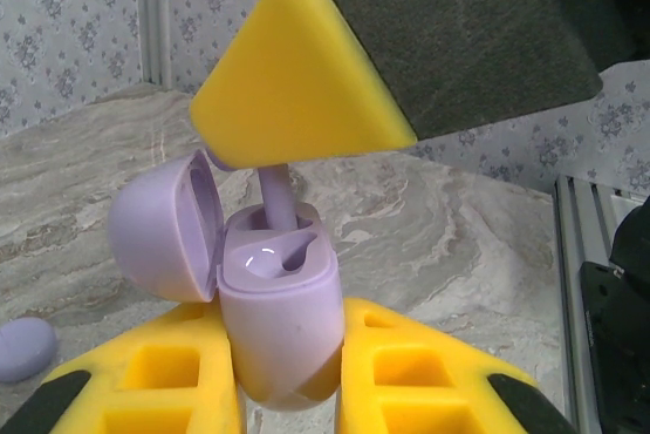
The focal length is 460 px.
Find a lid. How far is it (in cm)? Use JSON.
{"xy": [166, 214], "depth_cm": 6.8}
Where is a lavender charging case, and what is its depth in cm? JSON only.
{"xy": [276, 280], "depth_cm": 6.9}
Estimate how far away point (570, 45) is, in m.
0.069
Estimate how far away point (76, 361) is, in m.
0.064
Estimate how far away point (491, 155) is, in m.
0.703
